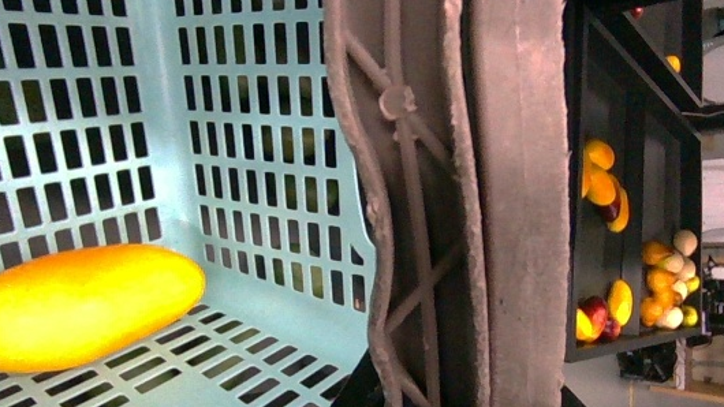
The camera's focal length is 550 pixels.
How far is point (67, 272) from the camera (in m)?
0.277
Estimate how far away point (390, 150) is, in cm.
7.4
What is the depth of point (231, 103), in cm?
31.7
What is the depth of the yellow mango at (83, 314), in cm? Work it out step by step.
Actual size ≈ 5.8 cm
Opposite edges: (70, 252), (93, 360)
Apparent size = √((93 − 70)² + (360 − 252)²) = 110 px
Depth = focal length × actual size ÷ apparent size = 550 × 5.8 ÷ 110 = 29.0 cm
